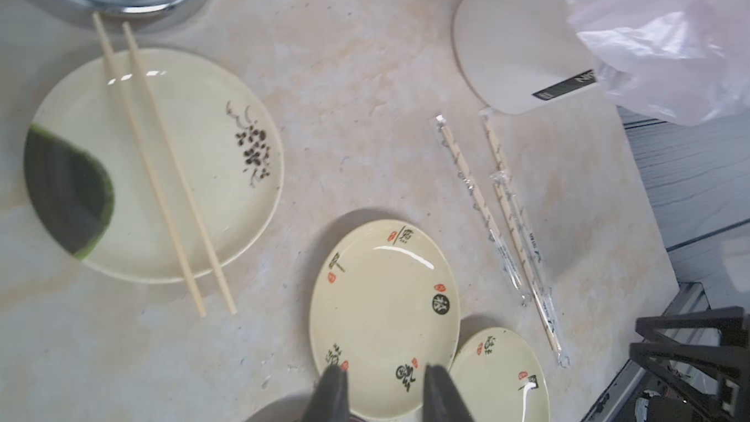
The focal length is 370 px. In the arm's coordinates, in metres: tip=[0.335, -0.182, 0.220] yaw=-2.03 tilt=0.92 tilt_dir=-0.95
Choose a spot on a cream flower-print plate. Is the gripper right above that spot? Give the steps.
Cream flower-print plate: pixel (497, 375)
Spot straight below the gripper: (222, 325)
Offset right in the image ≈ 0.271 m
Offset up in the image ≈ -0.054 m
Image right, in the arm's axes = (cos(yaw), sin(yaw)) = (cos(-2.03), sin(-2.03)) = (-0.443, -0.896)
Image up, in the arm's axes = (-sin(yaw), cos(yaw)) = (0.896, -0.443)
Move = offset right · image right + offset up · image up = 0.271 · (-0.443, -0.896) + (-0.054) · (0.896, -0.443) = (-0.168, -0.219) m
Target = tip + move = (0.335, -0.182) + (-0.168, -0.219) = (0.167, -0.401) m
Distance to move = √((-0.168)² + (-0.219)²) = 0.276 m
Lined up (within 0.02 m)? 0.276 ≥ 0.02, so no
